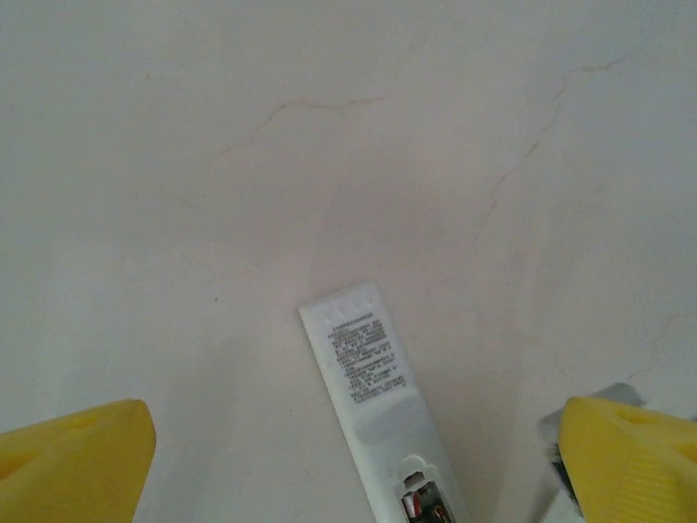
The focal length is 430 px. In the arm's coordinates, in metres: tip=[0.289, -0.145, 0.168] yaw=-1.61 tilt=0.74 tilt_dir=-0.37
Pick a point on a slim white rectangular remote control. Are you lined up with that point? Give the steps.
Slim white rectangular remote control: at (393, 440)
Going straight down, the gripper lands at: (277, 388)
Error right in the image ≈ 0.061 m
Error up in the image ≈ -0.028 m
Image right, in the arm's axes = (cos(yaw), sin(yaw)) = (cos(-1.61), sin(-1.61)) = (-0.039, -0.999)
Image up, in the arm's axes = (-sin(yaw), cos(yaw)) = (0.999, -0.039)
Move = error right · image right + error up · image up = 0.061 · (-0.039, -0.999) + (-0.028) · (0.999, -0.039) = (-0.030, -0.060) m
Target = tip + move = (0.289, -0.145) + (-0.030, -0.060) = (0.259, -0.205) m
Distance to move = √((-0.030)² + (-0.060)²) = 0.067 m
Lined up (within 0.02 m)? 0.067 ≥ 0.02, so no
